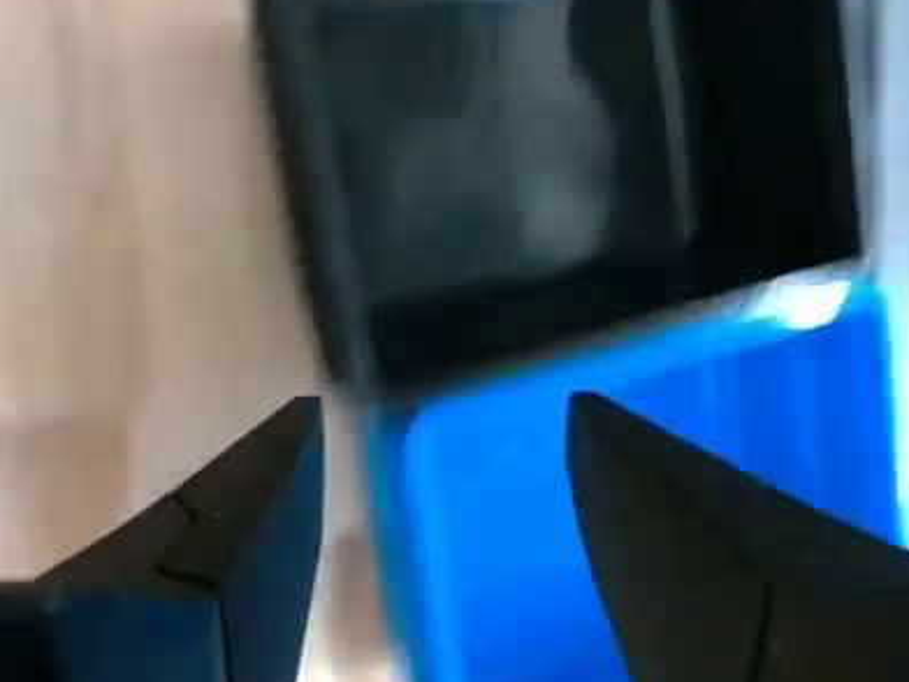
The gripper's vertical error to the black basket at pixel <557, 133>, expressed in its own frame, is 2.2 centimeters up.
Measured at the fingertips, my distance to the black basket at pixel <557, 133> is 14.5 centimeters.
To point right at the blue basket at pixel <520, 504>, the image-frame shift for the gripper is down.
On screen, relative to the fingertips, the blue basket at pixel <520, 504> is lower.
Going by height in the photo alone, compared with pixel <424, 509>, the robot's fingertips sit higher.
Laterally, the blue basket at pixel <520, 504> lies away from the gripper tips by 3.2 centimeters to the right.
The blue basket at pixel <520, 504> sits 23.4 centimeters from the camera.
